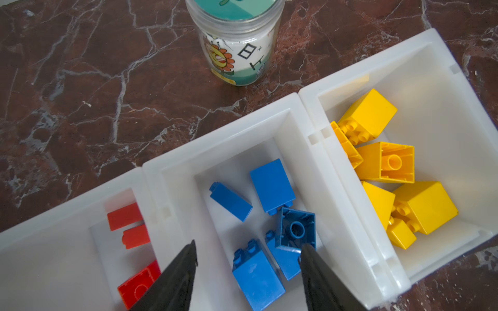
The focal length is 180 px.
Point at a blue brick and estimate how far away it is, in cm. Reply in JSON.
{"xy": [223, 196], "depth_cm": 16.4}
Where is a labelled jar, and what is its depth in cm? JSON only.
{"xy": [237, 25], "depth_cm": 13.1}
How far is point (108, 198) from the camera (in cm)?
12.1
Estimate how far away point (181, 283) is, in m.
0.075
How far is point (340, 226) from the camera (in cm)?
12.3
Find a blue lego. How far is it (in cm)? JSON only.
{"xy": [270, 180], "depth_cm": 16.4}
